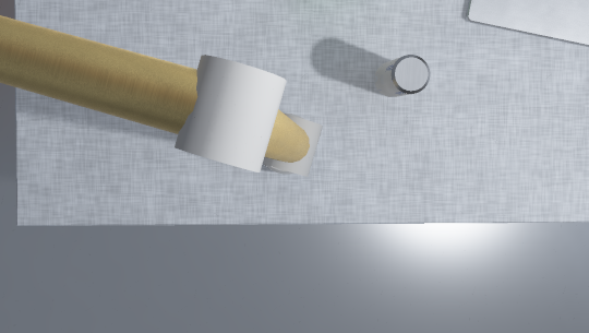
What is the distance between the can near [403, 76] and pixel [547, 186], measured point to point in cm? Best guess: 32 cm.
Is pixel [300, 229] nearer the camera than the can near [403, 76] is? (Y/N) N.
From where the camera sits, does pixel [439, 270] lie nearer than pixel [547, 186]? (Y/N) N.
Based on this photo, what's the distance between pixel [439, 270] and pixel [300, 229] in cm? Approximately 33 cm.
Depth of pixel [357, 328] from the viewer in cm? About 223 cm.
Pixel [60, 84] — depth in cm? 73 cm, roughly.
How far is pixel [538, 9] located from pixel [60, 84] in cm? 91 cm or so.
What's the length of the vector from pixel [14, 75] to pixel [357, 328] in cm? They're about 159 cm apart.
